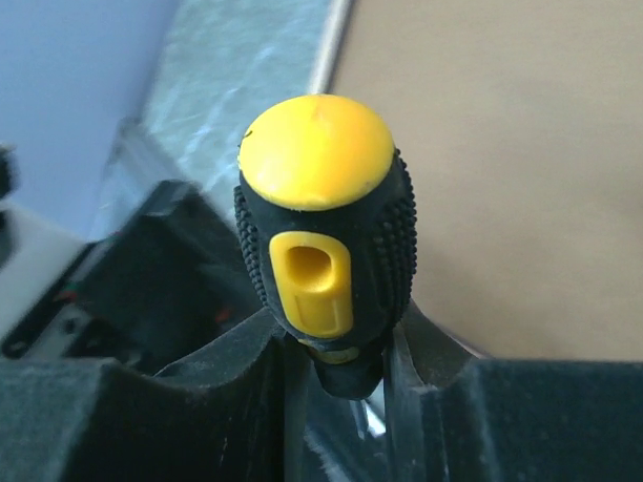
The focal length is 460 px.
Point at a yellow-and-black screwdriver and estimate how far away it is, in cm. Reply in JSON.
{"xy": [326, 213], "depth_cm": 6.3}
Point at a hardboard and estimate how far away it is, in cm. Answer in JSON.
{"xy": [588, 101], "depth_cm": 25.2}
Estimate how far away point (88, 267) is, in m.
0.164
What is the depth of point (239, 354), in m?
0.083
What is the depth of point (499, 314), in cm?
28.5
